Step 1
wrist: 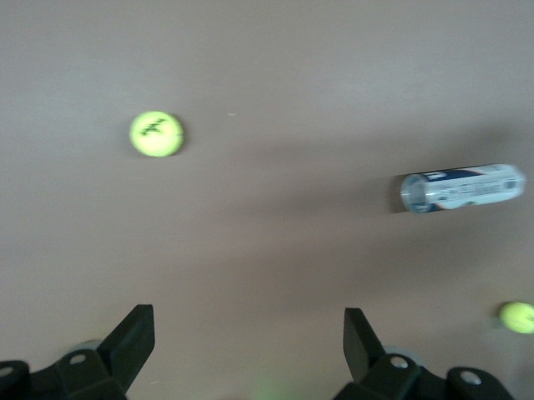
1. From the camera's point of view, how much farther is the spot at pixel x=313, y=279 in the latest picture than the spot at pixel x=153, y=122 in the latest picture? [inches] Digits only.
7.0
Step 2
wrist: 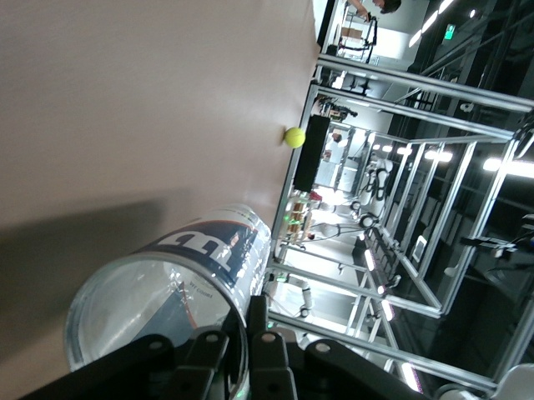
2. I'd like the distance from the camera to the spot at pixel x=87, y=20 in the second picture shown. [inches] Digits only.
6.4
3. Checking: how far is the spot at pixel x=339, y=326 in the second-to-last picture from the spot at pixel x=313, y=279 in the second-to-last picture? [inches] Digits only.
5.1
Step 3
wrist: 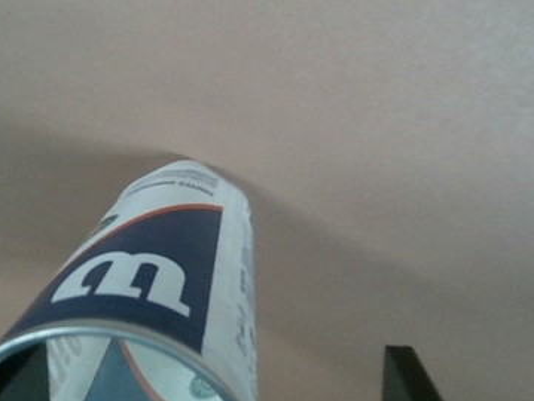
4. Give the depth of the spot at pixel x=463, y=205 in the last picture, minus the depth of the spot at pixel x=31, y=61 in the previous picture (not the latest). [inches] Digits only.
7.9
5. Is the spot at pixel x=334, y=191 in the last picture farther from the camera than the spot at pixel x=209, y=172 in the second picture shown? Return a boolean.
false
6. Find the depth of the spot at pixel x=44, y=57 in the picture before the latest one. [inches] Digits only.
5.8
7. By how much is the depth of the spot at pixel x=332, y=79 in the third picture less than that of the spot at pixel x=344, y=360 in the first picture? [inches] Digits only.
15.3
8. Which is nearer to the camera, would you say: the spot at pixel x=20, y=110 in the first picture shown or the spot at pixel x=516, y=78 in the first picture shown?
spot at pixel x=20, y=110 in the first picture shown
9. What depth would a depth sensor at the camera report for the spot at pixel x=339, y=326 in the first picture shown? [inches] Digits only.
26.8
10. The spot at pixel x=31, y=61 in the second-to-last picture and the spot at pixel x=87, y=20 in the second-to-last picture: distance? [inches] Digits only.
1.6
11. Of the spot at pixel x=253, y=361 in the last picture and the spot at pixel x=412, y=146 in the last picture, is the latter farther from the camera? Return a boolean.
true
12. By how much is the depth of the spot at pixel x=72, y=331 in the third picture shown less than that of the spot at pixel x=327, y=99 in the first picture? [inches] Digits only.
17.3
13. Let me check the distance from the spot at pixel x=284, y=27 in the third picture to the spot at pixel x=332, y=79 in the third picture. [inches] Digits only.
1.5
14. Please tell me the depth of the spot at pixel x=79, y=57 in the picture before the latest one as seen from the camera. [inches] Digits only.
6.5
